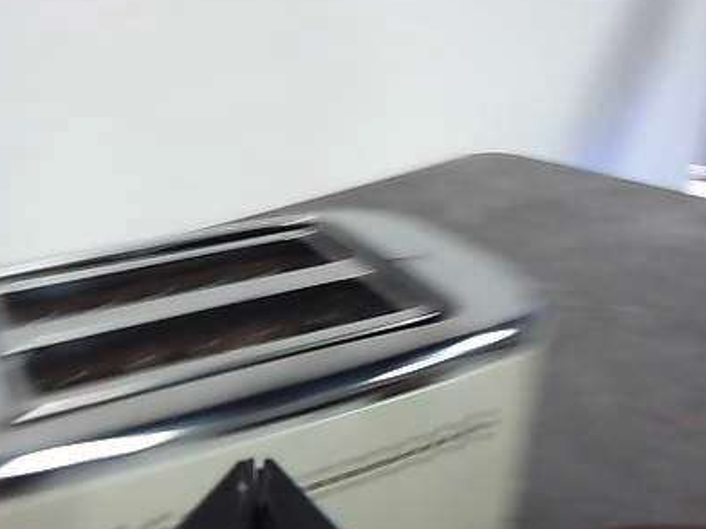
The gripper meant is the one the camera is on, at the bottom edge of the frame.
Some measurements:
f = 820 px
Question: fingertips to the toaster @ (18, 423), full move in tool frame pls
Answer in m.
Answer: It's 0.068 m to the left, 0.037 m down and 0.101 m forward in the gripper's frame.

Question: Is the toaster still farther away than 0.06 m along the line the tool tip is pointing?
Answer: yes

